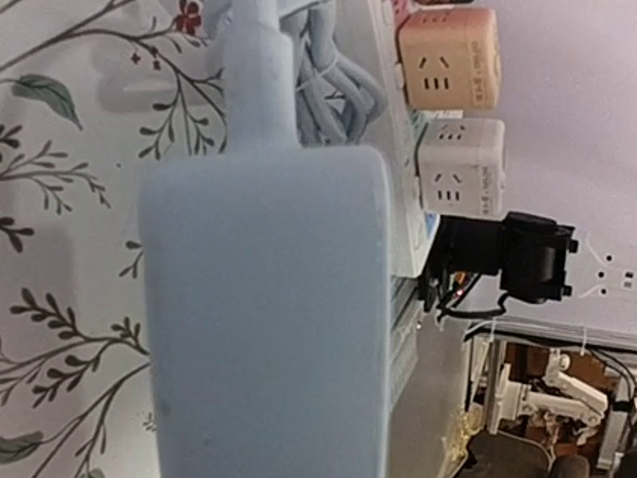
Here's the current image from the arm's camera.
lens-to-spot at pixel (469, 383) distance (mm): 945
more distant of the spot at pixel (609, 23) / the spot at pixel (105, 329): spot at pixel (609, 23)
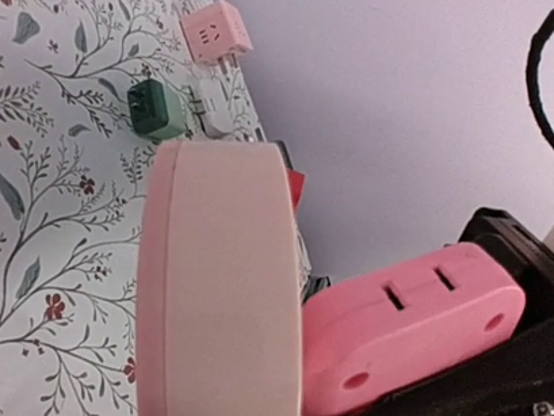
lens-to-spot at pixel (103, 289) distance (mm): 265
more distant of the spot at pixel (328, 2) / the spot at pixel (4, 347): spot at pixel (328, 2)
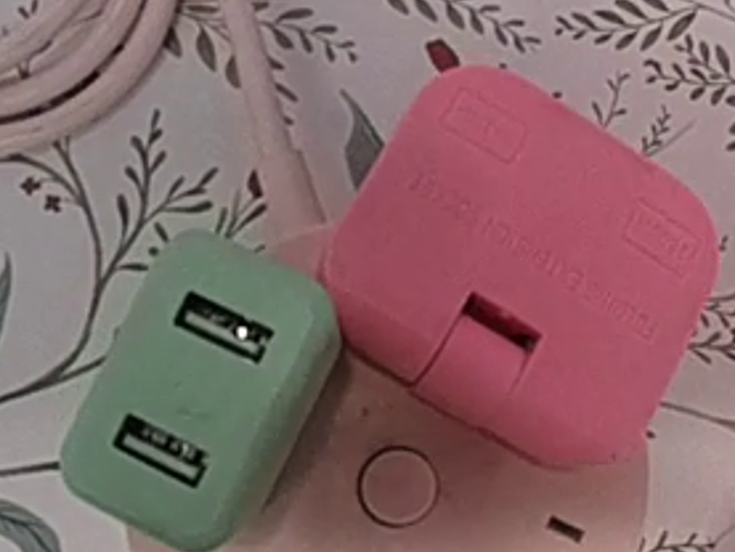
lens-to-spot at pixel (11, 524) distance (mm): 177
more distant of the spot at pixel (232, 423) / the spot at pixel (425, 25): spot at pixel (425, 25)
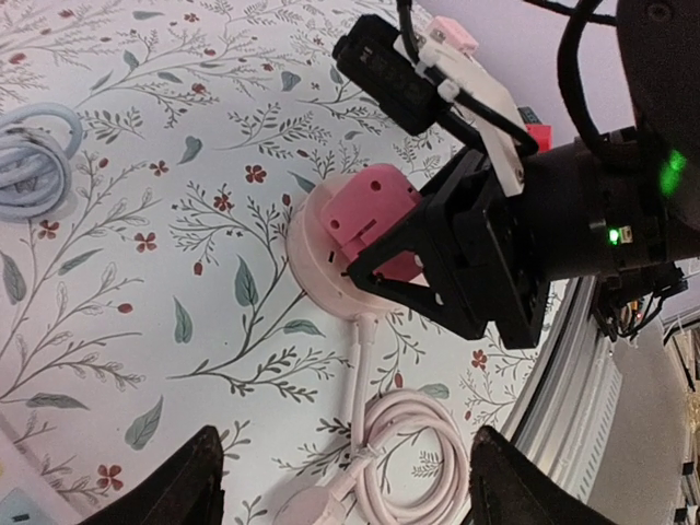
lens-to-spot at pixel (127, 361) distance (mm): 167
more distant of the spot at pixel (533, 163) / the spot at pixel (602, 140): spot at pixel (533, 163)
